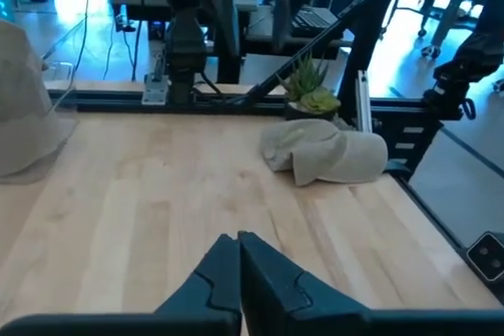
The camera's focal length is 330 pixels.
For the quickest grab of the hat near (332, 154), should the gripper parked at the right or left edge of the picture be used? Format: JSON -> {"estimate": "right"}
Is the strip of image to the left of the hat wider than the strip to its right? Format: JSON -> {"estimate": "yes"}
